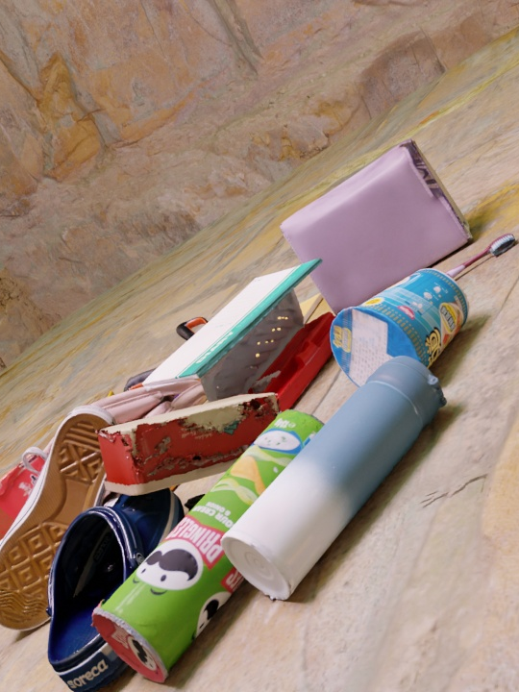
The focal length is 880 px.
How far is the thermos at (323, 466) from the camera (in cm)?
67.8
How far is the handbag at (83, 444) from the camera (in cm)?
109.6
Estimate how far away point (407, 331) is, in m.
0.769
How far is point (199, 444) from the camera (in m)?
0.802
